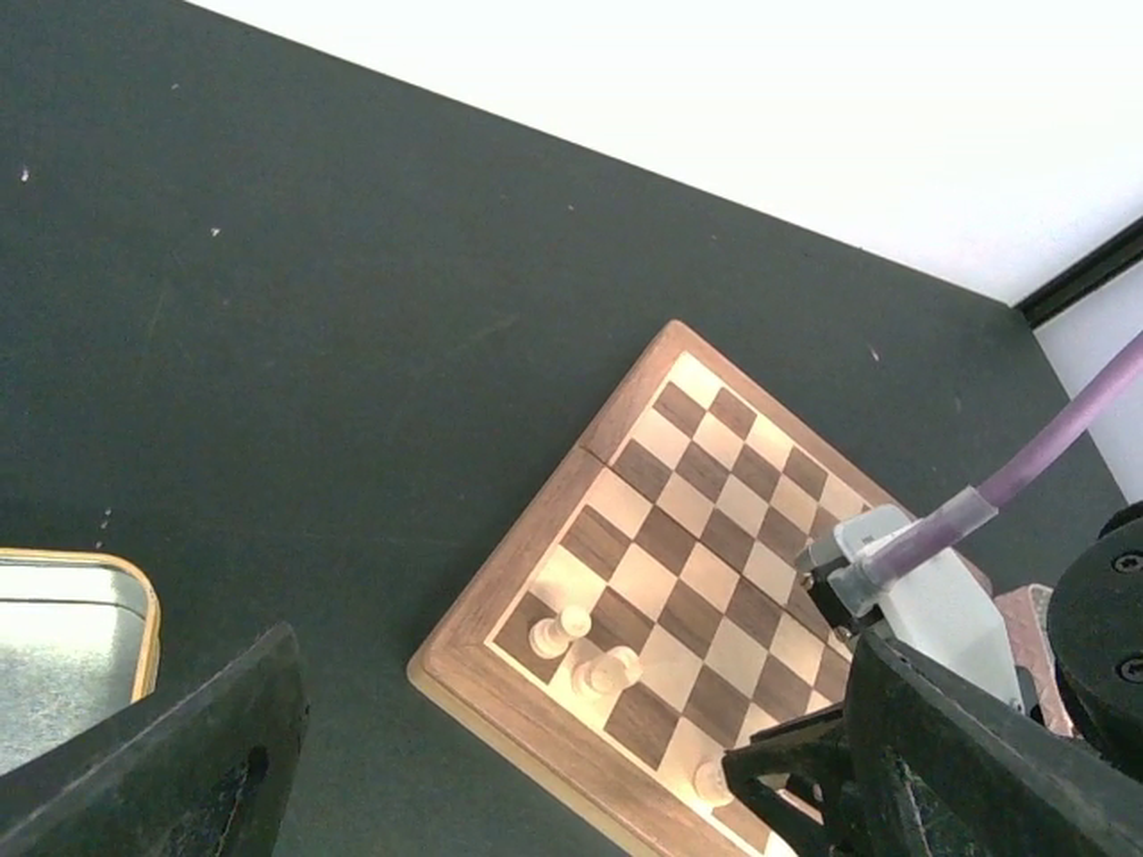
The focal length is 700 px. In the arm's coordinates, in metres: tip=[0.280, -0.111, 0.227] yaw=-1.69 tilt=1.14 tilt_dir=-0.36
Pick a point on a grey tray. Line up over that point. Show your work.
Grey tray: pixel (77, 611)
Spot straight below the gripper: (311, 837)
Error right in the picture ≈ -0.098 m
Error up in the picture ≈ 0.066 m
Picture right, in the arm's axes = (cos(yaw), sin(yaw)) = (cos(-1.69), sin(-1.69)) = (-0.119, -0.993)
Picture up, in the arm's axes = (-sin(yaw), cos(yaw)) = (0.993, -0.119)
Move = error right × picture right + error up × picture up = -0.098 × (-0.119, -0.993) + 0.066 × (0.993, -0.119) = (0.077, 0.089) m
New position = tip + move = (0.280, -0.111) + (0.077, 0.089) = (0.357, -0.022) m
Distance to move = √(0.077² + 0.089²) = 0.118 m
Lined up before moving (within 0.02 m)? 0.118 ≥ 0.02, so no
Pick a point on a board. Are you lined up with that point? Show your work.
Board: pixel (668, 527)
Spot straight below the gripper: (311, 837)
Error right in the picture ≈ 0.145 m
Error up in the picture ≈ 0.149 m
Picture right, in the arm's axes = (cos(yaw), sin(yaw)) = (cos(-1.69), sin(-1.69)) = (-0.119, -0.993)
Picture up, in the arm's axes = (-sin(yaw), cos(yaw)) = (0.993, -0.119)
Move = error right × picture right + error up × picture up = 0.145 × (-0.119, -0.993) + 0.149 × (0.993, -0.119) = (0.131, -0.162) m
New position = tip + move = (0.280, -0.111) + (0.131, -0.162) = (0.411, -0.273) m
Distance to move = √(0.131² + (-0.162)²) = 0.208 m
Lined up (within 0.02 m)? 0.208 ≥ 0.02, so no
